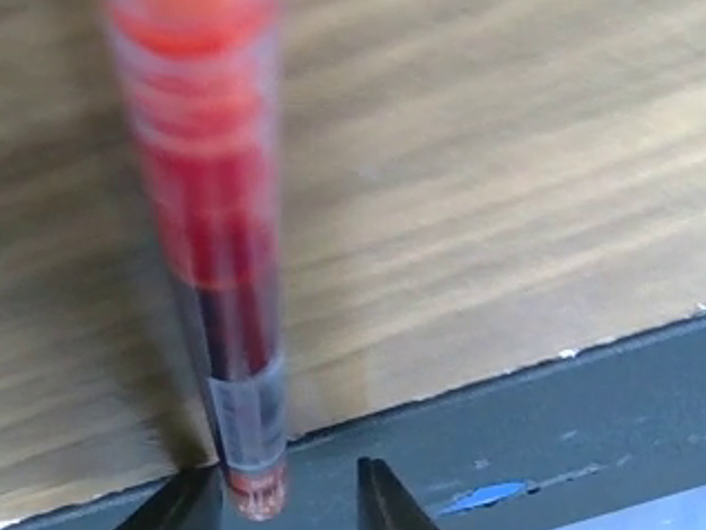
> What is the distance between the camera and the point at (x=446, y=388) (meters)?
Roughly 0.133 m from the viewpoint.
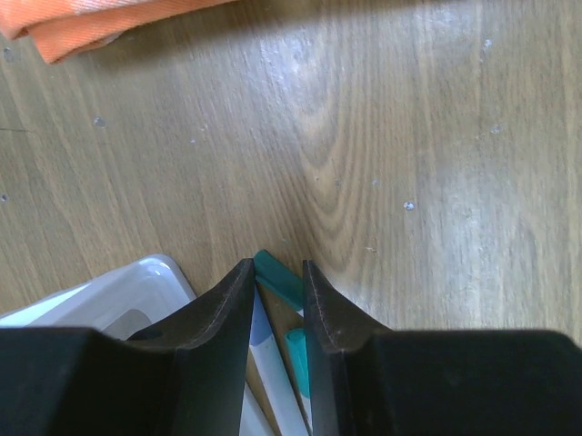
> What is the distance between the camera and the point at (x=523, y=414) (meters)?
Roughly 0.029 m from the viewpoint.
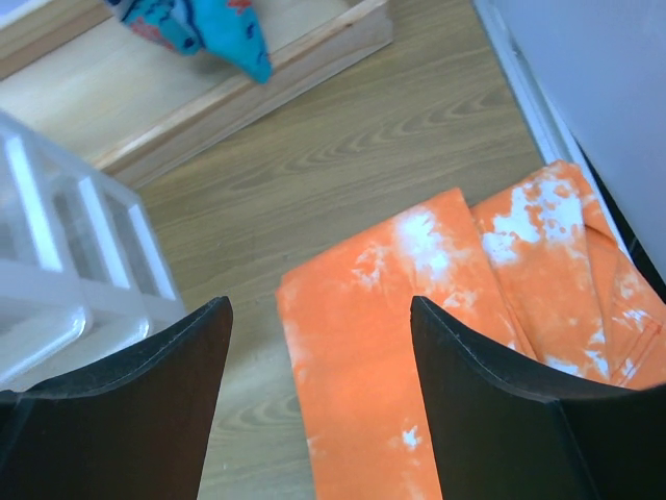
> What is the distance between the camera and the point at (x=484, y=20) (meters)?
Roughly 0.412 m from the viewpoint.
